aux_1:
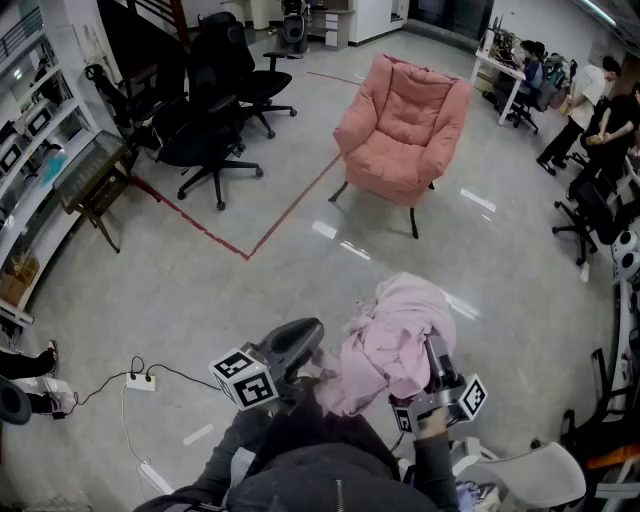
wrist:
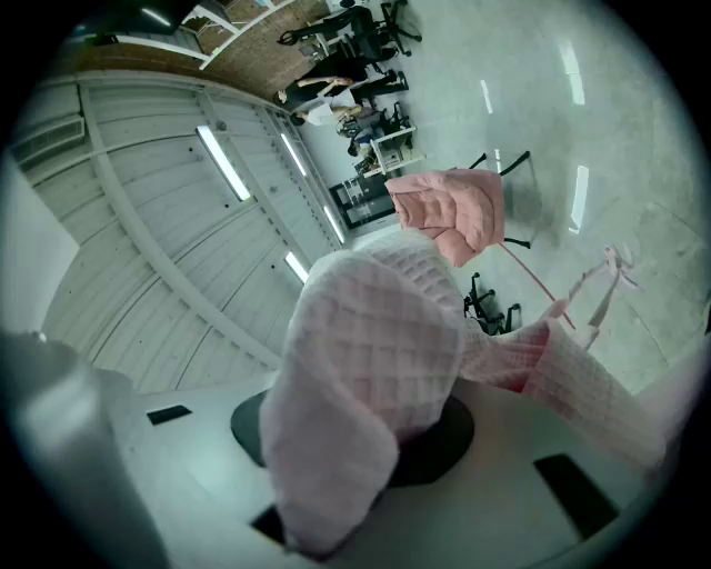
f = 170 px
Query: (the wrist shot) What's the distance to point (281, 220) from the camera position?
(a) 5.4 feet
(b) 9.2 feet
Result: (b)
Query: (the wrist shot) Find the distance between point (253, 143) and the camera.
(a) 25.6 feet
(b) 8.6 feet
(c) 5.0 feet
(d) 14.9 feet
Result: (b)
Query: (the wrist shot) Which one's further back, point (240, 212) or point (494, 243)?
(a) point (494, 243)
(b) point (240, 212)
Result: (b)
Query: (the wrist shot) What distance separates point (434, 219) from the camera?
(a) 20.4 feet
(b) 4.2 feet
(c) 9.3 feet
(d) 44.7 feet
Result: (b)
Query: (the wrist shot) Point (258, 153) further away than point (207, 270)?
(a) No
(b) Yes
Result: (b)
